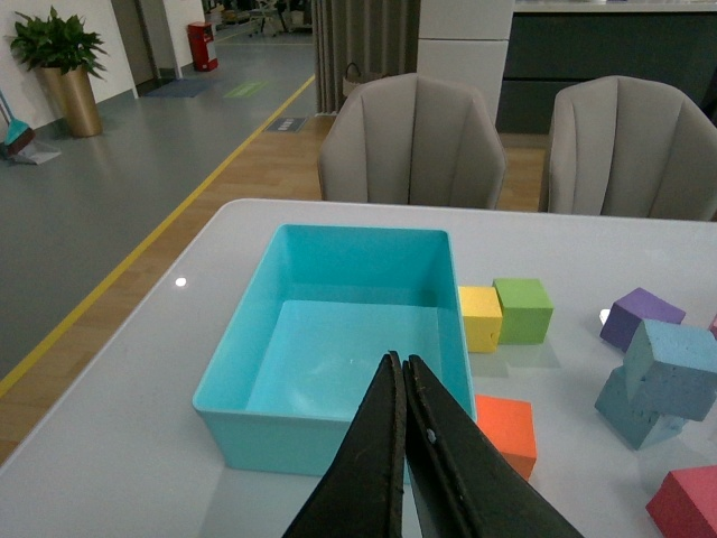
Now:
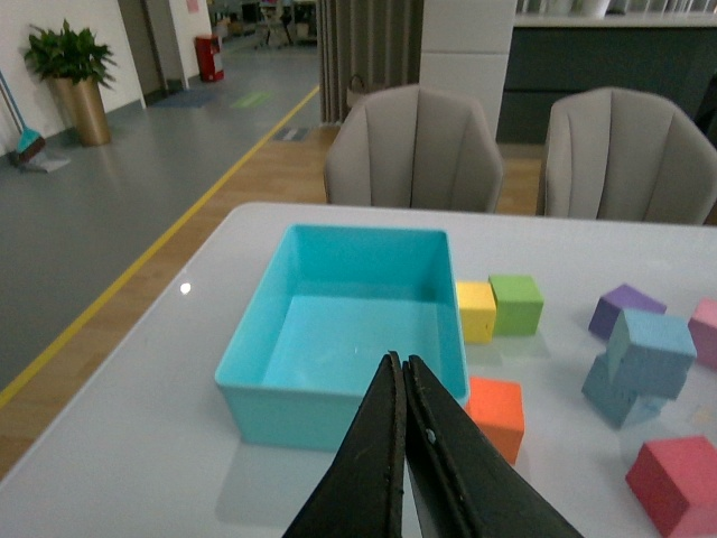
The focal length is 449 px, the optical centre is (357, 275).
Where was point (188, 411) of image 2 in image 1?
[169, 431]
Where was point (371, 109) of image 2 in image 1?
[367, 99]
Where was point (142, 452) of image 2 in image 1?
[118, 478]
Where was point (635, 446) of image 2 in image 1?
[656, 469]
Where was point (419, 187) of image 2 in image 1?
[418, 181]
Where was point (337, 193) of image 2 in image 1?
[332, 187]
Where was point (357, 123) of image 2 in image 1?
[353, 114]
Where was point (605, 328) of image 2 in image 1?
[619, 337]
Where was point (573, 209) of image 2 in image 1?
[577, 202]
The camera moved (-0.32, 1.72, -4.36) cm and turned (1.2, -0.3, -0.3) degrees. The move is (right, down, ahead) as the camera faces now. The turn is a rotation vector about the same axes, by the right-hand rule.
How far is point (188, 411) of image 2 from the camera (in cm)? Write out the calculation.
Match in image 1: (169, 431)
Lens distortion: small
Without the rotation = (169, 431) rotated by (-1.2, 0.3, 0.3) degrees = (170, 440)
Parallax in y = 440 - 411 = 29 px
Pixels from centre = 440 - 275 = 165 px
Depth = (focal length * move down - pixels from centre * move ahead) / parallax = (449 * 1.72 - 165 * (-4.36)) / 29 = (772.28 - (-719.4)) / 29 = 1491.68 / 29 = 51.4 cm
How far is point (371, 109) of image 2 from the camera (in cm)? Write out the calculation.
Match in image 1: (367, 99)
Lens distortion: small
Without the rotation = (367, 99) rotated by (-1.2, 0.3, 0.3) degrees = (370, 110)
Parallax in x = 370 - 371 = -1 px, too small to triangulate
Estimated depth ≈ 98.4 cm
